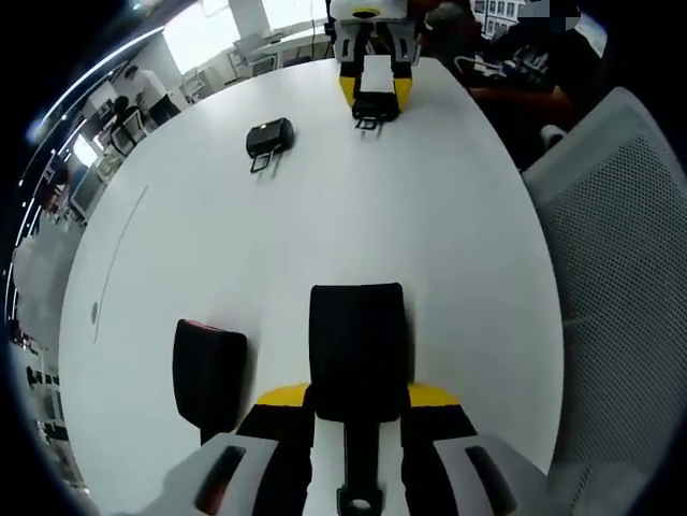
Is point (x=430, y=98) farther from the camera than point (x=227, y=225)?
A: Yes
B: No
A: Yes
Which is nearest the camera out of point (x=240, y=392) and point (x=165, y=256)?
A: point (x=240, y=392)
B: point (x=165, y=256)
A: point (x=240, y=392)
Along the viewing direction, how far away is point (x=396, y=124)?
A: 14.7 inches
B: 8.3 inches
B: 8.3 inches
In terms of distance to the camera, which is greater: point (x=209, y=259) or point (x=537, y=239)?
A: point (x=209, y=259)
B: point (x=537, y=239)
A: point (x=209, y=259)
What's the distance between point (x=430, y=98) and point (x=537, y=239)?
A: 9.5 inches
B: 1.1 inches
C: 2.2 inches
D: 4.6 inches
A: 9.5 inches
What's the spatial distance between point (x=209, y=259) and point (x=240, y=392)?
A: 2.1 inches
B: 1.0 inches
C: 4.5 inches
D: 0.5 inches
C: 4.5 inches
